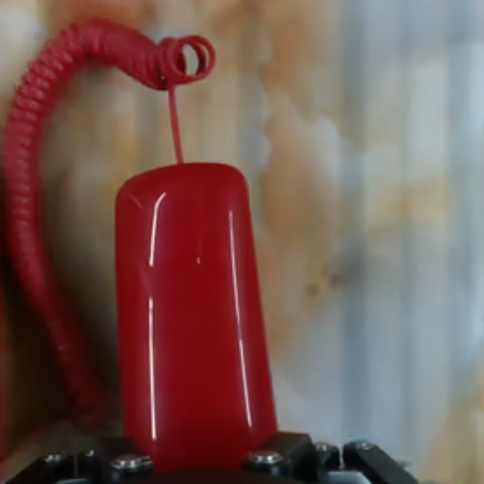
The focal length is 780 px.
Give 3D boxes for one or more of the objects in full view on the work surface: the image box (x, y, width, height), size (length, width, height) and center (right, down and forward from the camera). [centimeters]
red coiled cord: [0, 21, 215, 404], [14.7, 6.9, 3.5], [-6.3, -1.1, 28.8] cm

